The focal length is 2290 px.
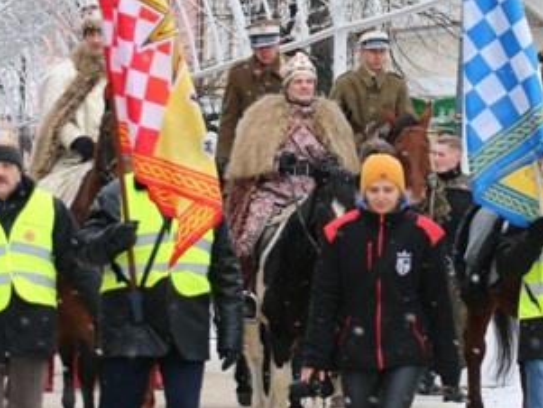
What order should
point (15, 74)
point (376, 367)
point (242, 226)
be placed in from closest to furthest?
point (376, 367) → point (242, 226) → point (15, 74)

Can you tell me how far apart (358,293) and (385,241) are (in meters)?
0.25

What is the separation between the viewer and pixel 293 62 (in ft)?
46.5

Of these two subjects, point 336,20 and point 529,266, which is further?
point 336,20

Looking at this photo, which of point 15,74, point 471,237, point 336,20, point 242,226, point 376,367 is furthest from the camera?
point 15,74

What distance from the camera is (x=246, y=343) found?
14.3 m

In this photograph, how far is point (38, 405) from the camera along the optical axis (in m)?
11.1

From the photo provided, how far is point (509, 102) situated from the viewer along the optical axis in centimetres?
1022

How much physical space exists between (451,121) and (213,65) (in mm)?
9858

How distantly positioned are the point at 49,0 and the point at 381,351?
24.4 m

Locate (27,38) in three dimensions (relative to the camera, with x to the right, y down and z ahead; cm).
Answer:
(-383, -260, 3583)

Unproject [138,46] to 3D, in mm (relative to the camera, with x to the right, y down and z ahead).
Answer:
(-578, -684, 9879)

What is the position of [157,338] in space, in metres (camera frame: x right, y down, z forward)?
(-0.50, 0.59, 10.01)

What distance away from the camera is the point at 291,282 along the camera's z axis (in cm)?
1295

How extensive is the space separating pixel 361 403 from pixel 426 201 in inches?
259

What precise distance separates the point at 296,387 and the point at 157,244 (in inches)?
35.4

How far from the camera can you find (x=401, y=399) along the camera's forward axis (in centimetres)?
978

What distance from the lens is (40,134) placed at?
14.9 meters

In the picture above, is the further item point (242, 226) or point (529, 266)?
point (242, 226)

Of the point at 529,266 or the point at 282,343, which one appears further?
the point at 282,343

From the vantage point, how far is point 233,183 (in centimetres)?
1413

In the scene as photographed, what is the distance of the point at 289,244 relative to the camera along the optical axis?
509 inches

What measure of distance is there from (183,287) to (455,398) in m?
7.24
